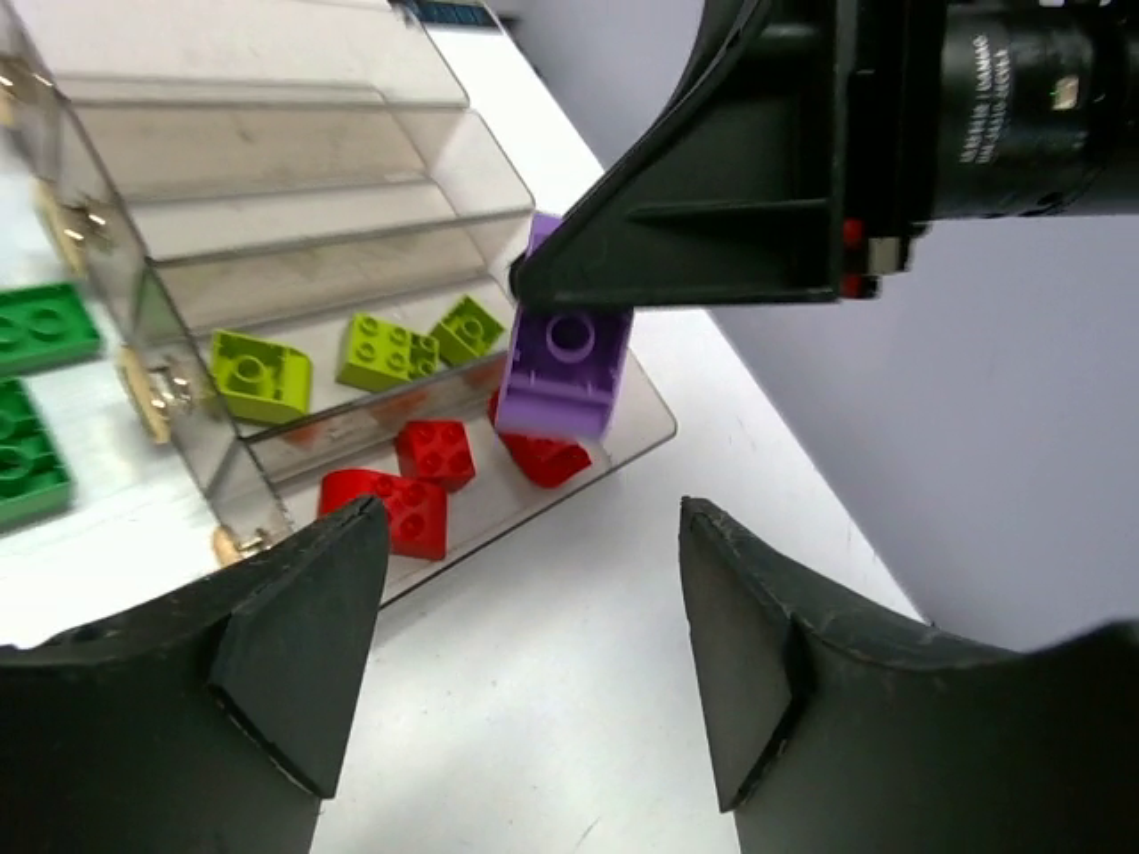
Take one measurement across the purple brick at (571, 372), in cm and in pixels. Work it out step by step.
Actual size ≈ 3.0 cm
Endpoints: (512, 361), (618, 381)
Apparent size = √((618 − 512)² + (381 − 361)²) = 108 px
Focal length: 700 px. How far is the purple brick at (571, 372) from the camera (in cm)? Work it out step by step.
Distance = focal length × actual size / apparent size = 700 × 3.0 / 108 = 19.4 cm
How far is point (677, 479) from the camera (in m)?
0.471
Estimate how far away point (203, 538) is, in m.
0.291
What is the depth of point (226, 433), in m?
0.255
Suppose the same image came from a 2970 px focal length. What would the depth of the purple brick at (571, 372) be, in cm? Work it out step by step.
Distance = focal length × actual size / apparent size = 2970 × 3.0 / 108 = 82.5 cm
